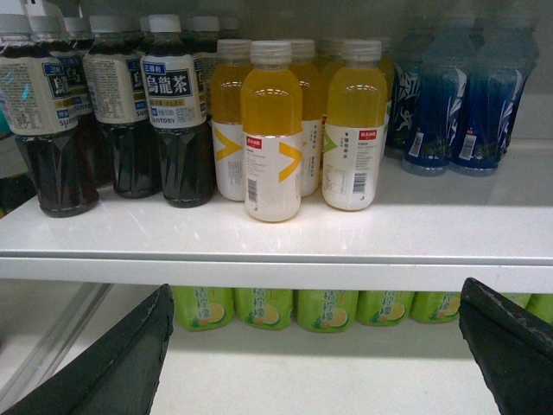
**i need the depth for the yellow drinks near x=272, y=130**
Maybe 13.3 inches.

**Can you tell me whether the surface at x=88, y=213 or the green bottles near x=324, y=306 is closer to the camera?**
That's the surface at x=88, y=213.

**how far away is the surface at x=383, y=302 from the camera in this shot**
About 22.1 inches from the camera.

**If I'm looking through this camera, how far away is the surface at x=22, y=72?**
It's about 12.9 inches away.

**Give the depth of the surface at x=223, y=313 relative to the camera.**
It's roughly 22.7 inches from the lens.

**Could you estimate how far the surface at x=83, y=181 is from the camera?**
That's 15.9 inches.

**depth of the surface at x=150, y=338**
3.3 inches.

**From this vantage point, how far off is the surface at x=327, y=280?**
It's about 13.5 inches away.

